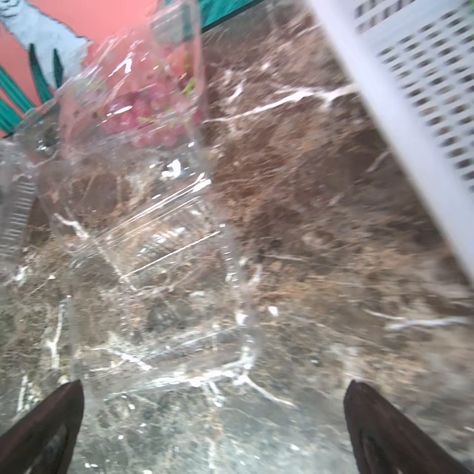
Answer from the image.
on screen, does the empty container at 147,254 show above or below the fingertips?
In the frame, the empty container at 147,254 is above the fingertips.
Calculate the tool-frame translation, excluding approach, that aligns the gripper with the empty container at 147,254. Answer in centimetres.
To center the empty container at 147,254 on the tool axis, the gripper moves 7.4 cm left and 5.5 cm down.
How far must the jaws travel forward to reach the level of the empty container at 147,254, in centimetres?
The axial distance from the jaws to the empty container at 147,254 is 19.8 cm.
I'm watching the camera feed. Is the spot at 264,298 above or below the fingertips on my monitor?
In the image, the spot at 264,298 is above the fingertips.
